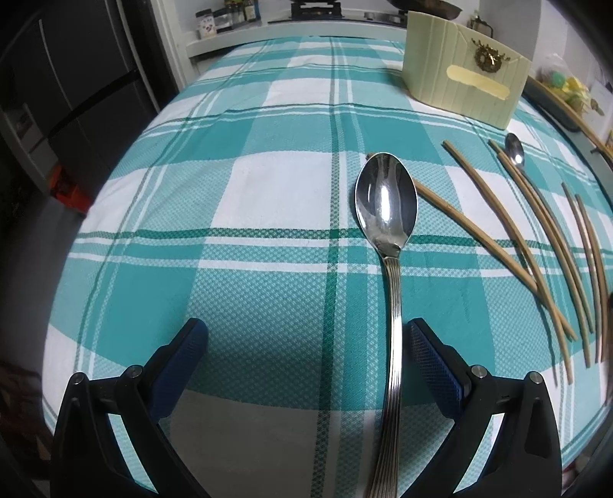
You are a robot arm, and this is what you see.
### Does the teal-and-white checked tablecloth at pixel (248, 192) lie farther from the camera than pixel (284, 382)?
yes

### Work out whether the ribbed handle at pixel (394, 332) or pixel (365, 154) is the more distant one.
pixel (365, 154)

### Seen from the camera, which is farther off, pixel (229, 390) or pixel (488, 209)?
pixel (488, 209)

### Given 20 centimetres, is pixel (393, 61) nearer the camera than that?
no

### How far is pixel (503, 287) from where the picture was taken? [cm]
about 11.0 centimetres

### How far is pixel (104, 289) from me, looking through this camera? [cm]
about 12.7 centimetres

